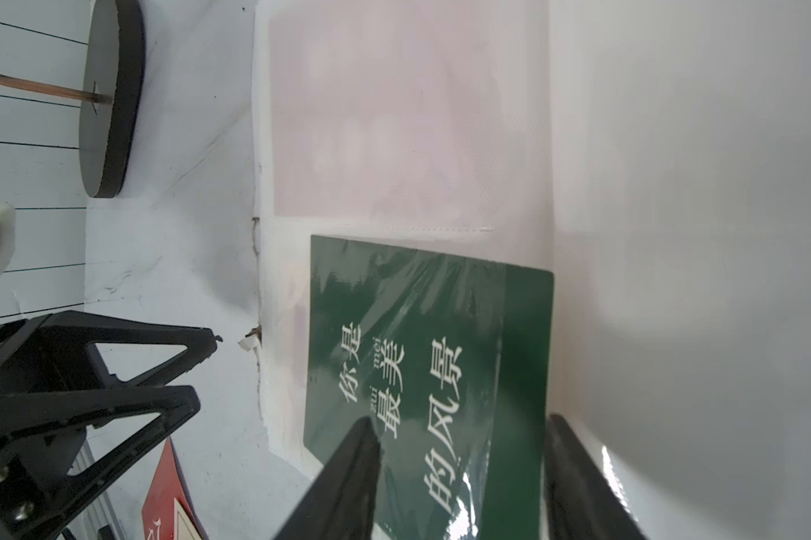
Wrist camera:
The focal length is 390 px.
<question>if the hand moves 1 in straight ahead, does it still fall short of the green card @ x=431, y=328
Return JSON.</question>
<answer>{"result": true}</answer>
